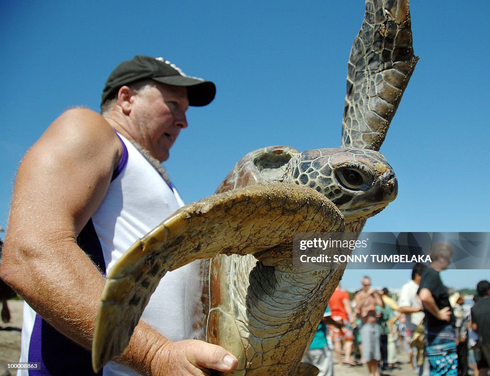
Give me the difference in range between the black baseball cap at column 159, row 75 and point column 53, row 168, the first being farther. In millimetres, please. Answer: 416 mm
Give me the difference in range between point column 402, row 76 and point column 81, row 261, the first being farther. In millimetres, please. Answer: 364 mm
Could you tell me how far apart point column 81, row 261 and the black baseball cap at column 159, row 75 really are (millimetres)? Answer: 611 mm
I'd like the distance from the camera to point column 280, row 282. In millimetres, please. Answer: 961 mm
